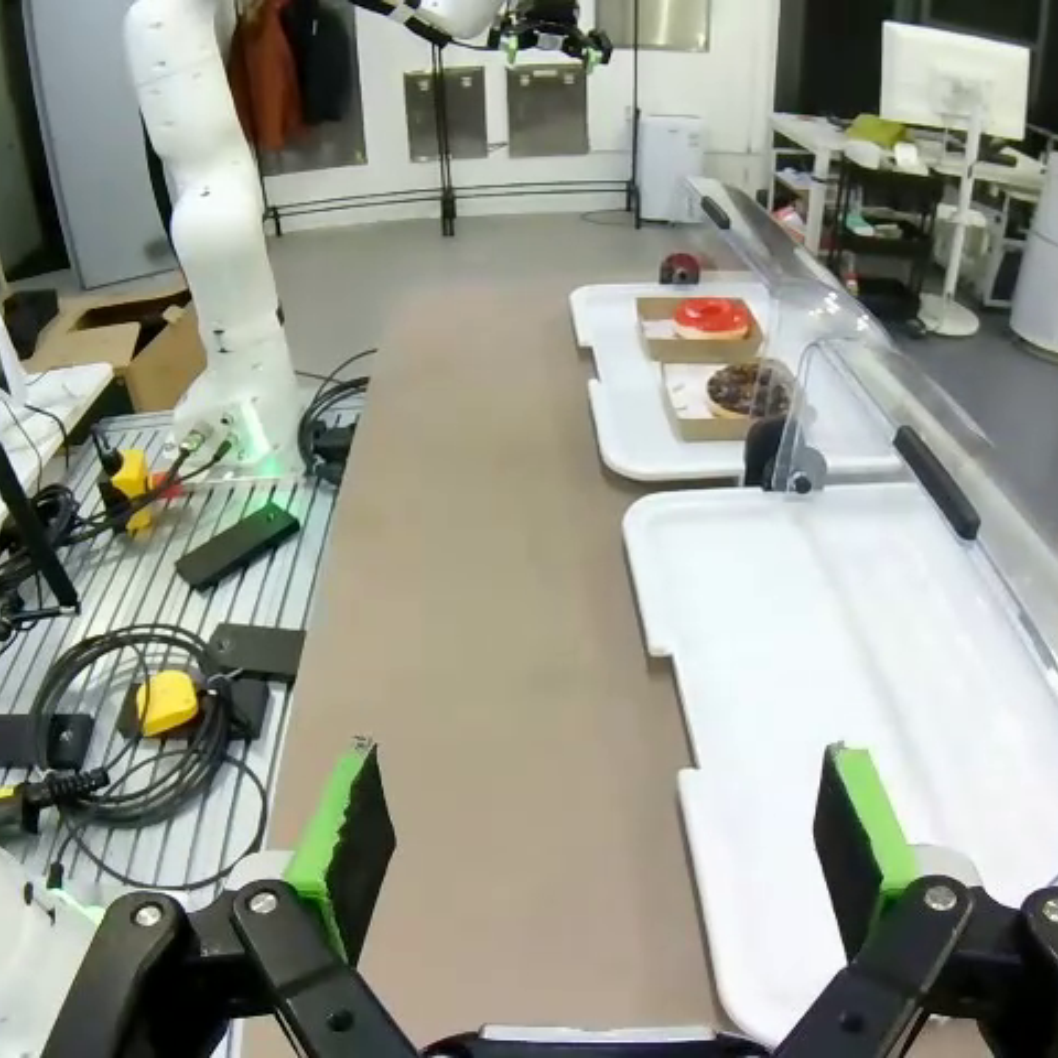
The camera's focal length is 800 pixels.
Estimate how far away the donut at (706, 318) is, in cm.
99.7
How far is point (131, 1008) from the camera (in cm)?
7.8
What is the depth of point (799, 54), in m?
3.40
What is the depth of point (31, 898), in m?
0.39
